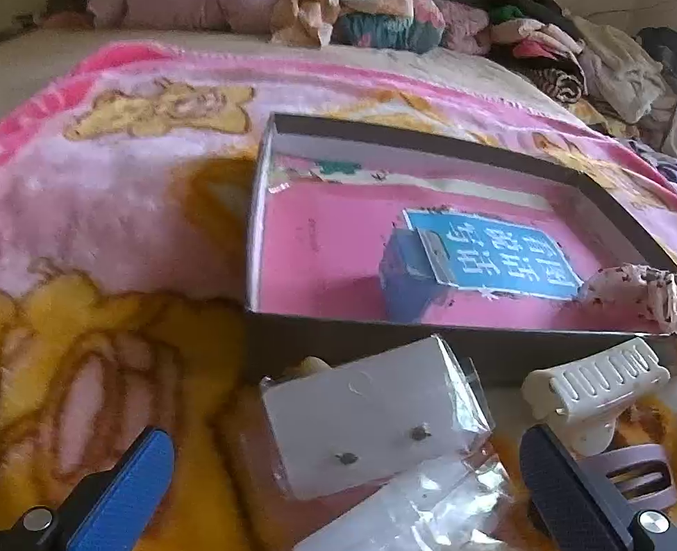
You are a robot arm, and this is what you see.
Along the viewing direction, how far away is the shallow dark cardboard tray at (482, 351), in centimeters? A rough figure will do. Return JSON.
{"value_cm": 16}
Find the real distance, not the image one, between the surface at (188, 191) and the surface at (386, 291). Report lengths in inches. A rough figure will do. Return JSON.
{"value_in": 6}
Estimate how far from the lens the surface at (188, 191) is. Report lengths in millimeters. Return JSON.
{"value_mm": 271}
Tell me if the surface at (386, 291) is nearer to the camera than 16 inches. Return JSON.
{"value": true}
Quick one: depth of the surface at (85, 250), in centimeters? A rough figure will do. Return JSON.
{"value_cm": 21}
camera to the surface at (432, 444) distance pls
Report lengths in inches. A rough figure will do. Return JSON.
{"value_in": 5}
